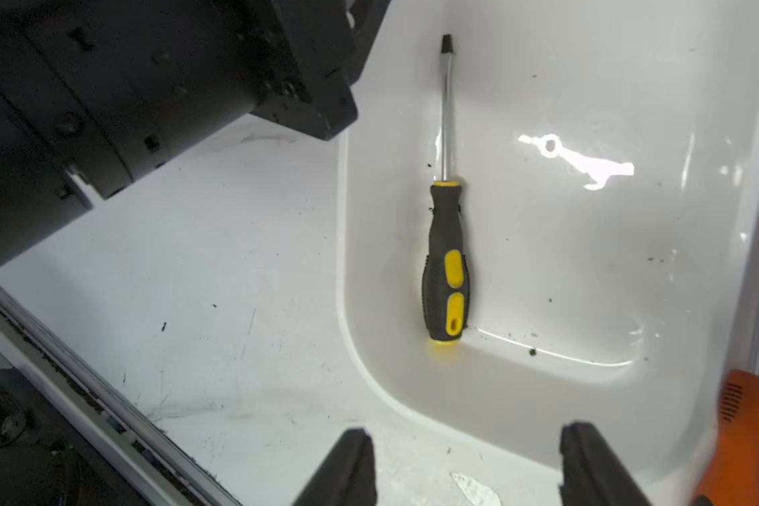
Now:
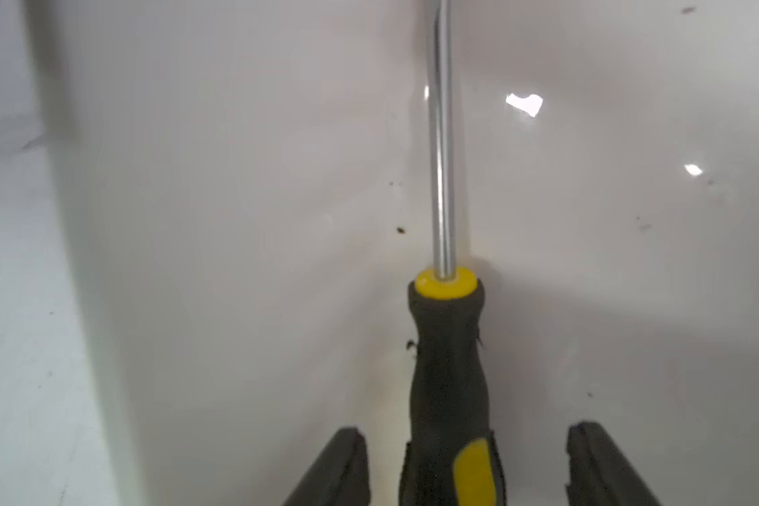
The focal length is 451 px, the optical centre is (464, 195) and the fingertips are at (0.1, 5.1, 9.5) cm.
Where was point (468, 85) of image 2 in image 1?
[458, 102]
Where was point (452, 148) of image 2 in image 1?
[450, 127]
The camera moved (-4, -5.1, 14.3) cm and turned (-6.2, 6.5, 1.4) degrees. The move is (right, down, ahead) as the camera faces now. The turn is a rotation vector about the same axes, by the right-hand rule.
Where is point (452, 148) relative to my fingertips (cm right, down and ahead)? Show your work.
Match in image 1: (450, 127)
Lens distortion: small, but non-square pixels can throw off triangulation
Depth by eye: about 10.6 cm
Right of the camera = (x - centre x) * depth / focal length = (452 - 464) * 10.6 / 451 = -0.3 cm
Down from the camera = (y - centre y) * depth / focal length = (148 - 195) * 10.6 / 451 = -1.1 cm
Offset = (right, down, depth) - fingertips = (-0.3, -1.1, 10.6) - (0.1, 5.1, 9.5) = (-0.4, -6.2, 1.1) cm
Between the fingers? no
